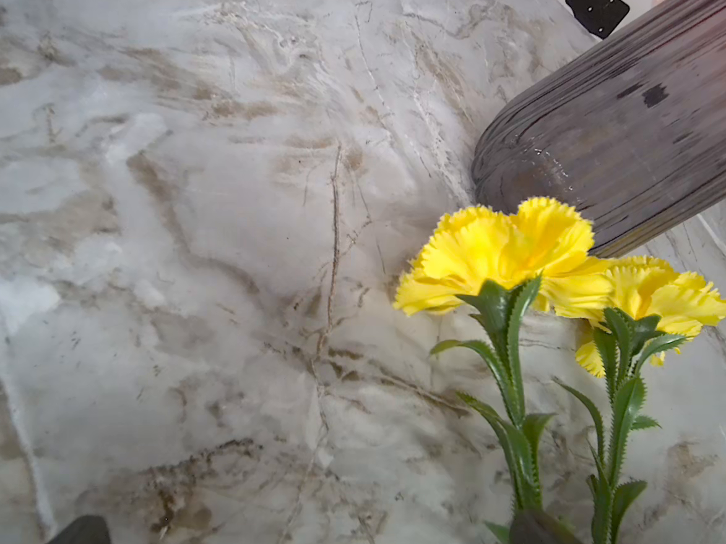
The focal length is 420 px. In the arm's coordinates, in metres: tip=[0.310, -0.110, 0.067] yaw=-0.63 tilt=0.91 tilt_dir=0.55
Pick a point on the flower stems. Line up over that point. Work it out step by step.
Flower stems: at (517, 423)
Spot straight below the gripper: (236, 506)
Error right in the picture ≈ 0.119 m
Error up in the picture ≈ 0.027 m
Picture right, in the arm's axes = (cos(yaw), sin(yaw)) = (cos(-0.63), sin(-0.63)) = (0.808, -0.589)
Picture up, in the arm's axes = (-sin(yaw), cos(yaw)) = (0.589, 0.808)
Move = error right × picture right + error up × picture up = 0.119 × (0.808, -0.589) + 0.027 × (0.589, 0.808) = (0.112, -0.048) m
Target = tip + move = (0.310, -0.110) + (0.112, -0.048) = (0.422, -0.158) m
Distance to move = √(0.112² + (-0.048)²) = 0.122 m
Already lined up (within 0.02 m)? 0.122 ≥ 0.02, so no
